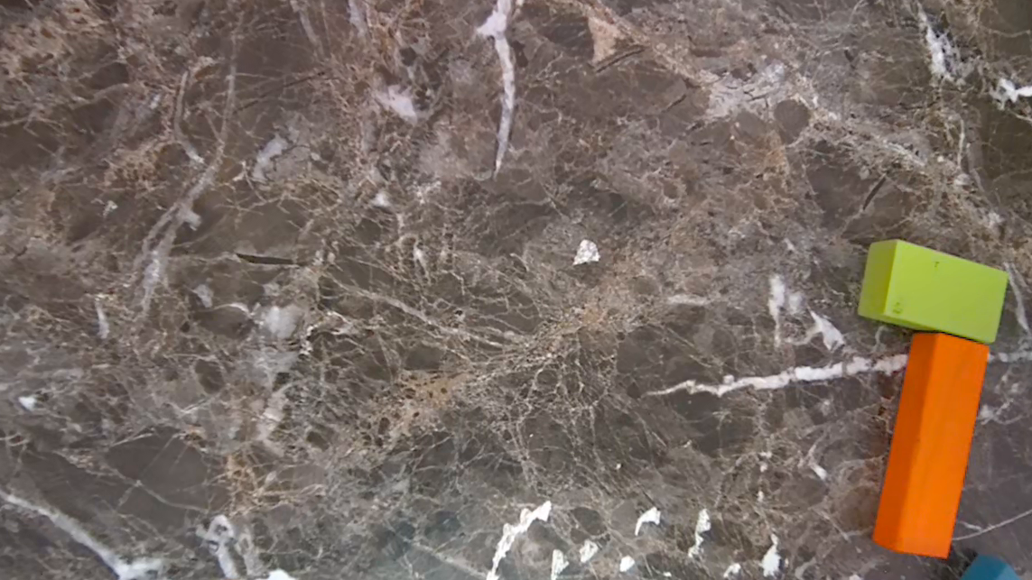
Q1. Could you tell me how long the lime green block @ column 927, row 290 is in the real world in centimeters? Leave out the unit.
A1. 6.3

Q2. If I'm looking through this camera, how far away is the lime green block @ column 927, row 290 in centimeters? Leave out the unit.
A2. 25.4

Q3. 2cm of clearance, enough for the orange block @ column 945, row 365? Answer yes or no.
A3. no

Q4. How far is the lime green block @ column 927, row 290 from the orange block @ column 945, row 365 in centimeters? Leave out the unit.
A4. 3.2

Q5. How wide is the lime green block @ column 927, row 290, so I know how far to open the claw in centimeters? Leave out the unit.
A5. 3.1

Q6. how long is the thing, the orange block @ column 945, row 365
Measure in centimeters. Leave out the unit.
A6. 8.9

